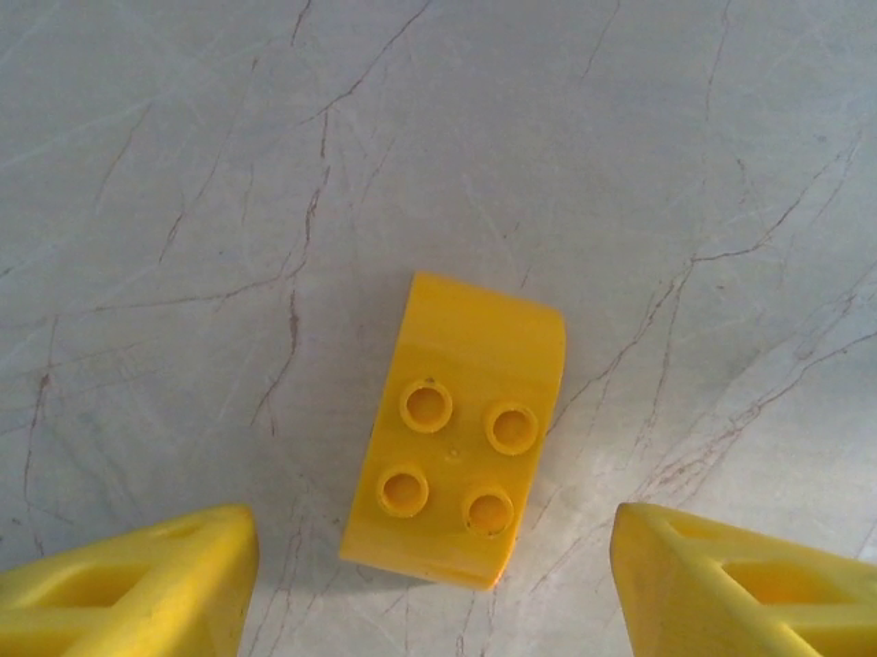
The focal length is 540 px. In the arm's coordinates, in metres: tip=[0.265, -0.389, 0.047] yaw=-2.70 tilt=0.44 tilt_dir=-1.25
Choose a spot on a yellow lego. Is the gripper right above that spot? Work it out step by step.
Yellow lego: pixel (473, 382)
Spot straight below the gripper: (432, 520)
Offset right in the image ~ 0.007 m
Offset up in the image ~ 0.025 m
Image right, in the arm's axes = (cos(yaw), sin(yaw)) = (cos(-2.70), sin(-2.70)) = (-0.904, -0.427)
Image up, in the arm's axes = (-sin(yaw), cos(yaw)) = (0.427, -0.904)
Move = offset right * image right + offset up * image up = 0.007 * (-0.904, -0.427) + 0.025 * (0.427, -0.904) = (0.004, -0.026) m
Target = tip + move = (0.265, -0.389) + (0.004, -0.026) = (0.269, -0.415) m
Distance to move = sqrt(0.004**2 + (-0.026)**2) = 0.026 m
Lined up (within 0.02 m)? 0.026 >= 0.02, so no
